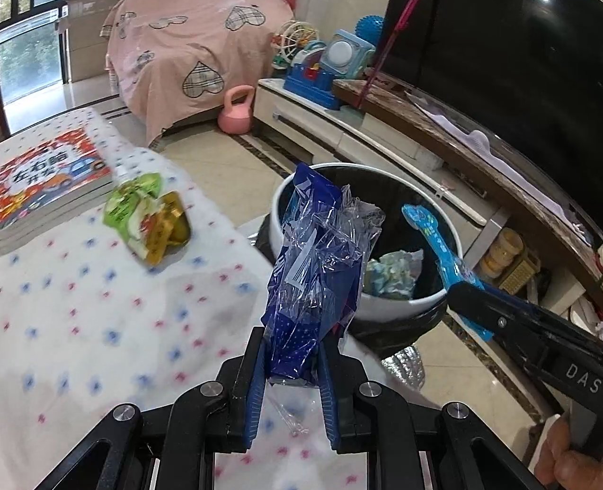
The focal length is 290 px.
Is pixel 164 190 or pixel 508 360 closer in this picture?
pixel 164 190

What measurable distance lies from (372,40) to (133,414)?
1.322 m

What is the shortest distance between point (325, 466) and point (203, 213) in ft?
0.817

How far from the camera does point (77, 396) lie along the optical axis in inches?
5.50

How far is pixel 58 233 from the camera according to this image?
8.95 inches

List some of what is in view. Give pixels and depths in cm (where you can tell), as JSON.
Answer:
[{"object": "trash bin", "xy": [403, 307], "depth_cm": 21.9}, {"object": "pink kettlebell", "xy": [237, 111], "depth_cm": 135.2}, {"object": "crumpled dark blue plastic wrapper", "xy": [317, 277], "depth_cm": 10.9}, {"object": "colourful book", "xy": [48, 182], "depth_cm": 23.9}, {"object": "packet", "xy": [438, 246]}, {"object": "TV stand", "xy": [398, 139], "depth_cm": 90.8}]

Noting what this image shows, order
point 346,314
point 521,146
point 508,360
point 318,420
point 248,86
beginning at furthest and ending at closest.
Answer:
point 248,86 → point 508,360 → point 521,146 → point 318,420 → point 346,314

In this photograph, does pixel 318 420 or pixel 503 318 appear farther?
pixel 318 420

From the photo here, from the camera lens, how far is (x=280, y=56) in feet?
3.986

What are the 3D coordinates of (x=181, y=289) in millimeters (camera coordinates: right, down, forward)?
(-98, 36, 222)

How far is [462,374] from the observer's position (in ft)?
2.395

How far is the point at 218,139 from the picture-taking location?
1.375 metres

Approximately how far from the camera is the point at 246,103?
1.371 m

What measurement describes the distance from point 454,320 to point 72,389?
1009 millimetres

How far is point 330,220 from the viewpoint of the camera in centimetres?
12.1

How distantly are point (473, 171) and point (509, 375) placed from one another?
2.284 feet

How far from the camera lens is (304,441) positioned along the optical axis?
0.522 feet

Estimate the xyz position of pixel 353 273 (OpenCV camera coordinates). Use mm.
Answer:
(21, 11, 114)
